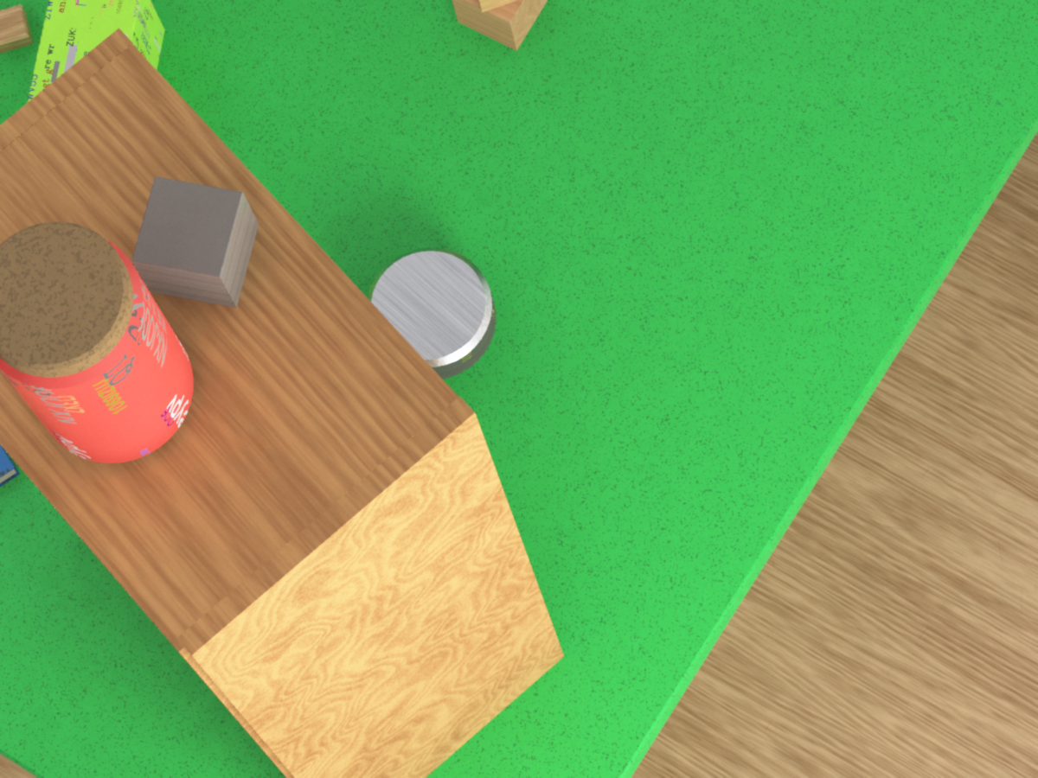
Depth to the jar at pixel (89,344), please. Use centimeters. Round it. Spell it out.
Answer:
one hundred forty-seven centimetres
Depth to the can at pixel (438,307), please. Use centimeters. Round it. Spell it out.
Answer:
two hundred fourteen centimetres
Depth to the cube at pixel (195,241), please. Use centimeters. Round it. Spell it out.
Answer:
one hundred fifty-nine centimetres
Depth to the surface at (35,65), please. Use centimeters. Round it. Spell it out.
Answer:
two hundred eighteen centimetres
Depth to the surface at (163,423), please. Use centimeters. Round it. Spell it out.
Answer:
one hundred fifty-eight centimetres
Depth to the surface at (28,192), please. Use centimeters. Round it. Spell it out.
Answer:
one hundred sixty-five centimetres
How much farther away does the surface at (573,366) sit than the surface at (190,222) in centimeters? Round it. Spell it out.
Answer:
fifty-six centimetres
